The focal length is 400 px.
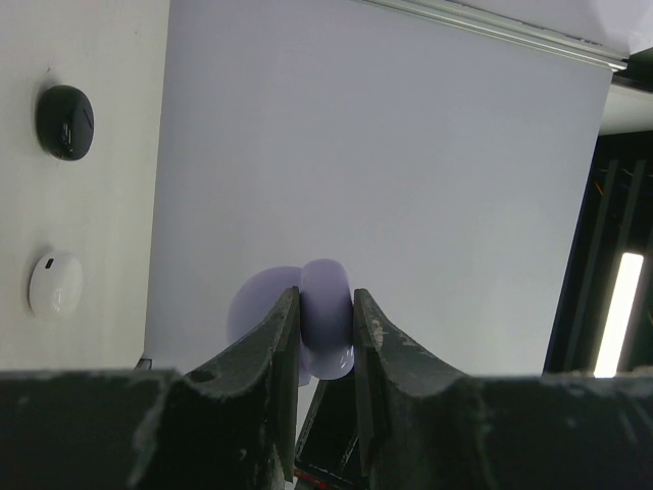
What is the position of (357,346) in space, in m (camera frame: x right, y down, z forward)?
(0.006, 0.024, 0.092)

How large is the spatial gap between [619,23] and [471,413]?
0.977 meters

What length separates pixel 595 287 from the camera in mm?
2078

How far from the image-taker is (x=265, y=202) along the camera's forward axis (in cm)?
74.8

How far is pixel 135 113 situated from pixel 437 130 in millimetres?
560

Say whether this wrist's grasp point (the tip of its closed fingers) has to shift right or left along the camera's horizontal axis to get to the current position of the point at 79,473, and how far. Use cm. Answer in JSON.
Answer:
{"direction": "left", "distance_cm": 1.7}

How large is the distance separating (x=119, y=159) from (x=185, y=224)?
29.8cm

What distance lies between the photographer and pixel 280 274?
170 mm

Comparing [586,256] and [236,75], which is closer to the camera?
[236,75]

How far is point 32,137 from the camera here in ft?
0.791

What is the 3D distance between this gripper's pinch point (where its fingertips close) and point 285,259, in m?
0.634

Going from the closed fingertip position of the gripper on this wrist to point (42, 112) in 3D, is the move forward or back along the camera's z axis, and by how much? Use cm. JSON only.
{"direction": "forward", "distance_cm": 9.4}

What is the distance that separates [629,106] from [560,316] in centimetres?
117.2

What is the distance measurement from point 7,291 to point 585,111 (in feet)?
3.416

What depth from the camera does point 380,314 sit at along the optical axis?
11.5 cm

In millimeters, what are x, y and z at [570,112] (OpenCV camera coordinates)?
(524, -289, 867)

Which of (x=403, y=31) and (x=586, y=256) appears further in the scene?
(x=586, y=256)

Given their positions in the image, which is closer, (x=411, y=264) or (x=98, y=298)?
(x=98, y=298)

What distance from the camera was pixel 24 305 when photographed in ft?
0.831

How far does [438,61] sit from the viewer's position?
2.547 feet

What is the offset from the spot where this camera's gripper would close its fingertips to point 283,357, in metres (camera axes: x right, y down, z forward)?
(-0.009, 0.006, -0.062)

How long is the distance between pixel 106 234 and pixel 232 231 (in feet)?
1.102

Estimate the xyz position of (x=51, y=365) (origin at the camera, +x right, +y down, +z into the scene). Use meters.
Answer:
(-0.217, 0.094, 0.304)

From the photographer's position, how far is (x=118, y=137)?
1.371ft

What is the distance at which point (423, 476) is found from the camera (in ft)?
0.137

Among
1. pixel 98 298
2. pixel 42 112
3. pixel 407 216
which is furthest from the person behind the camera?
pixel 407 216

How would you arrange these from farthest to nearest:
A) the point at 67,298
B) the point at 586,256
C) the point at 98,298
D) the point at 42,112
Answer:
1. the point at 586,256
2. the point at 98,298
3. the point at 67,298
4. the point at 42,112
